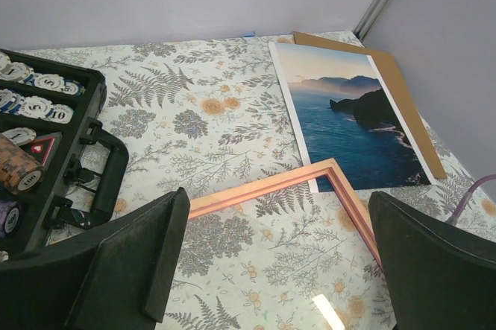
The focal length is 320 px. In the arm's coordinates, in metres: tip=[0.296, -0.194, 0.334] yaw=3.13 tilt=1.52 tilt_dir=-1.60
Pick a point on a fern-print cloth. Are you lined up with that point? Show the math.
Fern-print cloth: at (273, 252)
Going straight down, the gripper lands at: (192, 317)
Offset right in the picture ≈ 0.101 m
Offset up in the picture ≈ 0.095 m
Picture right, in the arm's axes = (cos(yaw), sin(yaw)) = (cos(3.13), sin(3.13)) = (-1.000, 0.012)
Picture up, in the arm's axes = (-sin(yaw), cos(yaw)) = (-0.012, -1.000)
Move = offset right × picture right + offset up × picture up = 0.101 × (-1.000, 0.012) + 0.095 × (-0.012, -1.000) = (-0.102, -0.094) m
New position = tip + move = (0.296, -0.194) + (-0.102, -0.094) = (0.194, -0.288) m
Distance to move = √((-0.102)² + (-0.094)²) = 0.139 m
Lined up (within 0.02 m)? 0.139 ≥ 0.02, so no
